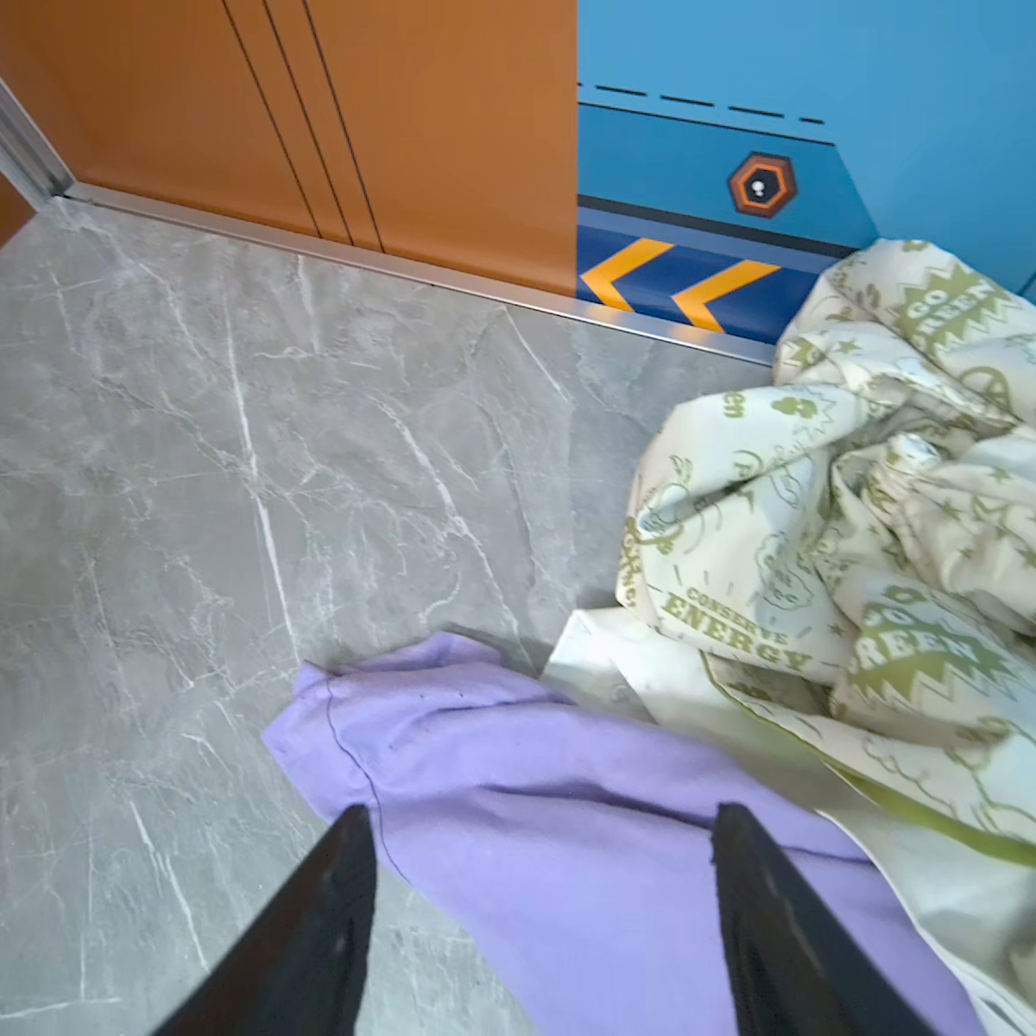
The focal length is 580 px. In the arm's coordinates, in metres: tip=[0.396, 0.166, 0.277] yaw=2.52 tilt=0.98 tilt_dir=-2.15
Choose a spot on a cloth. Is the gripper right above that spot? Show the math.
Cloth: pixel (542, 807)
Going straight down, the gripper lands at: (563, 846)
Gap right in the image ≈ -0.011 m
Gap up in the image ≈ 0.017 m
Image right, in the arm's axes = (cos(yaw), sin(yaw)) = (cos(2.52), sin(2.52)) = (-0.813, 0.582)
Image up, in the arm's axes = (-sin(yaw), cos(yaw)) = (-0.582, -0.813)
Move = gap right · image right + gap up · image up = -0.011 · (-0.813, 0.582) + 0.017 · (-0.582, -0.813) = (-0.001, -0.020) m
Target = tip + move = (0.396, 0.166) + (-0.001, -0.020) = (0.395, 0.146) m
Length of the move = √((-0.001)² + (-0.020)²) = 0.02002 m
Lined up (within 0.02 m)? 0.02002 ≥ 0.02, so no
